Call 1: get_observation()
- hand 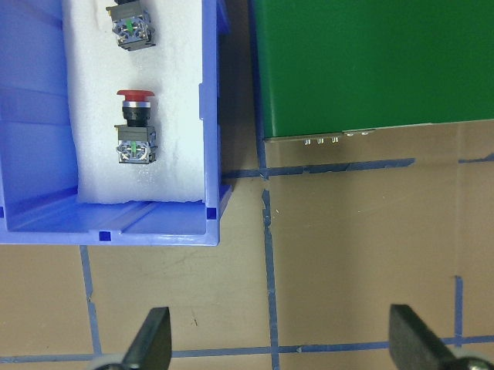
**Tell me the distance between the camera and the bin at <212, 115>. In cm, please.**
29.8 cm.

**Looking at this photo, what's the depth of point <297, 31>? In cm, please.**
35.2 cm.

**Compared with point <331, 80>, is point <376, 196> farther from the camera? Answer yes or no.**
Yes.

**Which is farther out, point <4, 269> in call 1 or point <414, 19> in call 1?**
Point <4, 269> in call 1.

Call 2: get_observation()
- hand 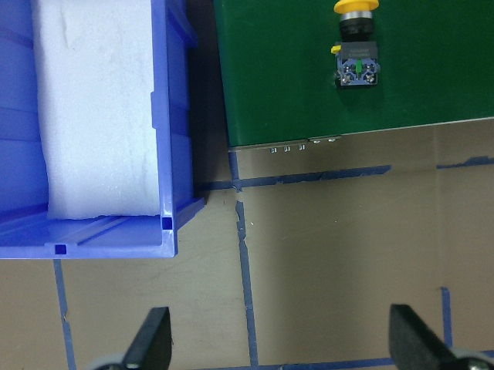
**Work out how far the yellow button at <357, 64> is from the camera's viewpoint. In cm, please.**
33.4 cm.

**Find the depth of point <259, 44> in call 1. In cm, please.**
36.0 cm.

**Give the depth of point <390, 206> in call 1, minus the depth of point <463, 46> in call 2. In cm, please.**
10.4 cm.

